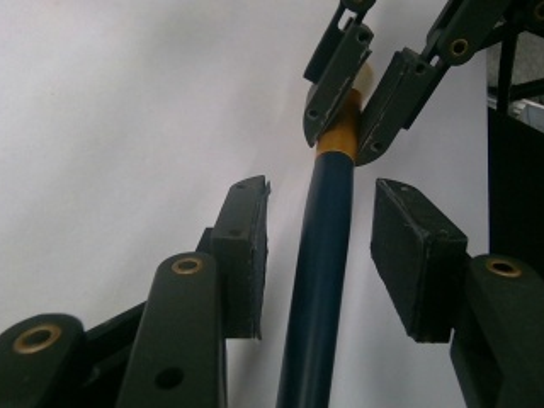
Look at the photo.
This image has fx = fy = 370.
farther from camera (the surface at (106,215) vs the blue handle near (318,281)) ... the surface at (106,215)
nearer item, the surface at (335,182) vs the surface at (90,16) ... the surface at (335,182)
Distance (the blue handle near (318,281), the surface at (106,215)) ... 3.8 inches
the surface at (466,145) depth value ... 7.3 inches
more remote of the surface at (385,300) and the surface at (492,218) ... the surface at (492,218)
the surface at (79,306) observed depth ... 5.0 inches
